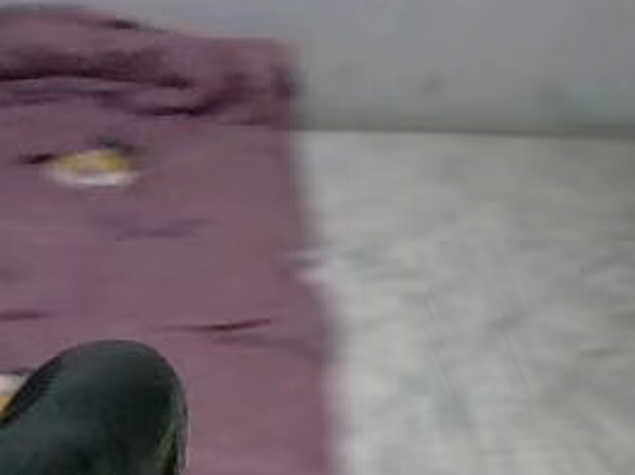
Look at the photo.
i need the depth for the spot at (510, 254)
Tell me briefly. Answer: The camera is 42.7 in from the spot at (510, 254).
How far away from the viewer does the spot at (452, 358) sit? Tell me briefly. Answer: It's about 34.4 in away.
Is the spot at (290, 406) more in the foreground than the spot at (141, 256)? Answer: Yes.
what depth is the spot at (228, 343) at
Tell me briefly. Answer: It's about 32.8 in away.
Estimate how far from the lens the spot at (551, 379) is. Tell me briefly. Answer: The depth is 33.4 in.
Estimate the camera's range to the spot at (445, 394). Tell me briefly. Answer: Depth: 32.3 in.
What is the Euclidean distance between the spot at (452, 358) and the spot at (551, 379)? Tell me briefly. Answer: Just about 3.6 in.
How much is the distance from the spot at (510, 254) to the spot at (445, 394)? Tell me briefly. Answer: About 12.1 in.
